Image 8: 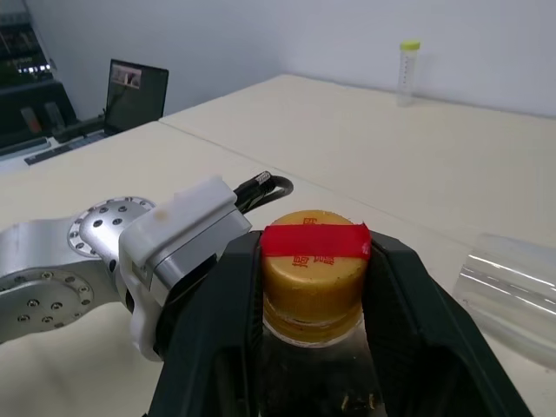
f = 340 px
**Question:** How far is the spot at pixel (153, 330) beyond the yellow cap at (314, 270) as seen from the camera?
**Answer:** Approx. 0.087 m.

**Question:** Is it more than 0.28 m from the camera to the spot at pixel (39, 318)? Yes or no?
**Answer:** No.

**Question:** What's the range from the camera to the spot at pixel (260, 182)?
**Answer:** Approx. 0.162 m.

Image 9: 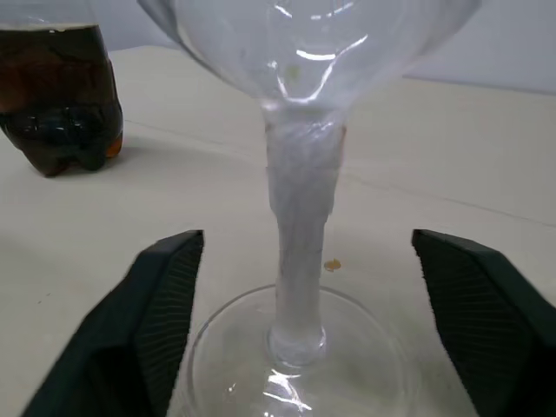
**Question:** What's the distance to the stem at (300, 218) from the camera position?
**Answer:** Approx. 0.083 m.

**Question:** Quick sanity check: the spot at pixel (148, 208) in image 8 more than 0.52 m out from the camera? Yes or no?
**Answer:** No.

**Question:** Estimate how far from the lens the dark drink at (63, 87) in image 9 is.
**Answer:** Approx. 0.217 m.

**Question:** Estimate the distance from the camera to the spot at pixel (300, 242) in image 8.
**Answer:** Approx. 0.085 m.

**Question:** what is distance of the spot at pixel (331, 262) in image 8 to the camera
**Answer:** Approx. 0.080 m.

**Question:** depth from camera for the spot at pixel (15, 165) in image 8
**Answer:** Approx. 0.916 m.

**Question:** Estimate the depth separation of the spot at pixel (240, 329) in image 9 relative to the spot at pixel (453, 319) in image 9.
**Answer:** Approx. 0.053 m.

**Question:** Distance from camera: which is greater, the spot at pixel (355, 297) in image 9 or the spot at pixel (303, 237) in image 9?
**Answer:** The spot at pixel (355, 297) in image 9.

